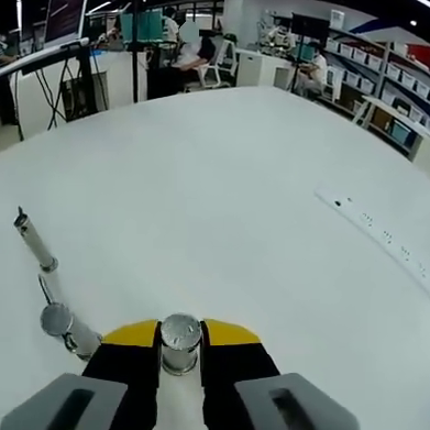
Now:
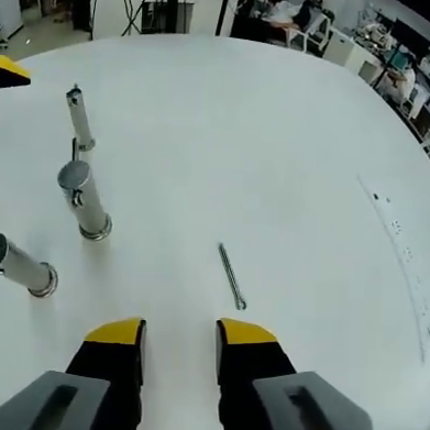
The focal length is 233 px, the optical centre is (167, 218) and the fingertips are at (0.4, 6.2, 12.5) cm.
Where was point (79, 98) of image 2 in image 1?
[28, 224]
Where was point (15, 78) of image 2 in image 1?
out of view
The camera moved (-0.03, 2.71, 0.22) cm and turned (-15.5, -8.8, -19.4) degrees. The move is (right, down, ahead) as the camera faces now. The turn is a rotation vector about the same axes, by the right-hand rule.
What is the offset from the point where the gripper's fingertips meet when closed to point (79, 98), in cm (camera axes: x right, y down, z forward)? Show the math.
Match in image 1: (28, 224)
Lens distortion: too large to triangulate
Estimated depth: about 15.9 cm
Right of the camera: about -7.1 cm
Down from the camera: about -9.6 cm
From the fingertips = (right, down, depth) - fingertips = (-7.1, -9.6, 15.9) - (0.4, 6.2, 12.5) = (-7.5, -15.8, 3.4) cm
Between the fingers? no
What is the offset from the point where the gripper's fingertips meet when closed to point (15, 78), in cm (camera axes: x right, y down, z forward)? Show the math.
Match in image 1: out of view, so can't triangulate
Estimated depth: about 13.7 cm
Right of the camera: about -12.7 cm
Down from the camera: about -11.7 cm
From the fingertips = (right, down, depth) - fingertips = (-12.7, -11.7, 13.7) - (0.4, 6.2, 12.5) = (-13.1, -17.9, 1.2) cm
Between the fingers? no
